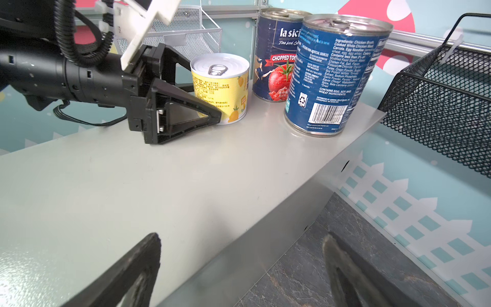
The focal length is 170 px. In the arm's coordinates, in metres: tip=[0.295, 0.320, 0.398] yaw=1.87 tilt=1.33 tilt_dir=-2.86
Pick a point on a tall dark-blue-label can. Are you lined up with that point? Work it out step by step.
Tall dark-blue-label can: at (341, 42)
Spot straight below the gripper: (236, 268)
Offset right in the image ~ 0.087 m
Offset up in the image ~ 0.133 m
Image right, in the arm's axes = (cos(yaw), sin(yaw)) = (cos(1.87), sin(1.87)) = (-0.295, 0.956)
Image up, in the arm's axes = (-sin(yaw), cos(yaw)) = (-0.956, -0.295)
Move = offset right * image right + offset up * image up = 0.087 * (-0.295, 0.956) + 0.133 * (-0.956, -0.295) = (-0.153, 0.044) m
New position = tip + move = (0.295, 0.320) + (-0.153, 0.044) = (0.142, 0.364) m
Length of the move = sqrt((-0.153)**2 + 0.044**2) = 0.159 m
Lined up (within 0.02 m)? 0.159 >= 0.02, so no
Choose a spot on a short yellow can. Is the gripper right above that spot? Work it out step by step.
Short yellow can: at (219, 70)
Spot straight below the gripper: (236, 268)
Offset right in the image ~ -0.027 m
Offset up in the image ~ 0.171 m
Image right, in the arm's axes = (cos(yaw), sin(yaw)) = (cos(1.87), sin(1.87)) = (-0.295, 0.956)
Image up, in the arm's axes = (-sin(yaw), cos(yaw)) = (-0.956, -0.295)
Move = offset right * image right + offset up * image up = -0.027 * (-0.295, 0.956) + 0.171 * (-0.956, -0.295) = (-0.156, -0.076) m
New position = tip + move = (0.295, 0.320) + (-0.156, -0.076) = (0.139, 0.244) m
Length of the move = sqrt((-0.156)**2 + (-0.076)**2) = 0.174 m
Lined up (within 0.02 m)? 0.174 >= 0.02, so no
